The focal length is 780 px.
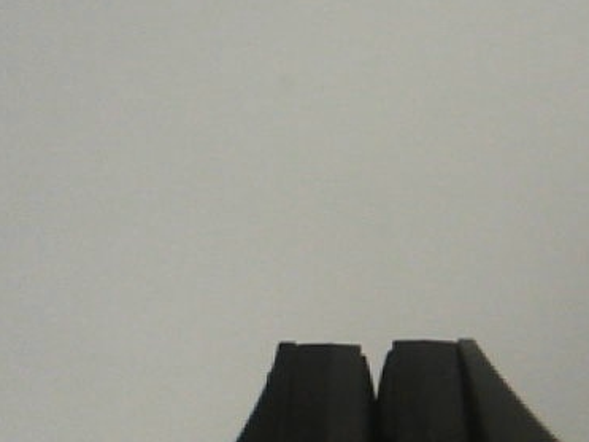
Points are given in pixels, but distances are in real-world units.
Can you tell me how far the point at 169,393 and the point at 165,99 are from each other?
0.310 metres

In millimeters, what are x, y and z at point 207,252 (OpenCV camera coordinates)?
(-91, 33, 843)

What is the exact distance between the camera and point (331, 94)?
2.745 feet

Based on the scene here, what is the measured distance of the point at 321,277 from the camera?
831mm

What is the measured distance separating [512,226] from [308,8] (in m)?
0.321

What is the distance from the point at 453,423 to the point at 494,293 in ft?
2.465

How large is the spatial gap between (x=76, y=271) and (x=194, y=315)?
0.433 feet

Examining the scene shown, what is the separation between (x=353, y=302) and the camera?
2.715 ft

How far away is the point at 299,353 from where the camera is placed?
10.6 centimetres

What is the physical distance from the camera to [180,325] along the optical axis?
84.2 centimetres

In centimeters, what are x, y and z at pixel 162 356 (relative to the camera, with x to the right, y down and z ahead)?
(-13.6, 14.2, 84.3)

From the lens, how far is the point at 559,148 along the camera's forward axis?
32.02 inches

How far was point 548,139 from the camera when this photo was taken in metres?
0.815

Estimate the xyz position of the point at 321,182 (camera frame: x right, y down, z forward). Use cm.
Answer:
(2.9, -4.1, 83.5)

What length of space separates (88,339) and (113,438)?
10.5 cm

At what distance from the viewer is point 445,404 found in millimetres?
93

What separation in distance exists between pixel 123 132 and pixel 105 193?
2.63 inches

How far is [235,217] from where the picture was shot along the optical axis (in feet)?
2.761
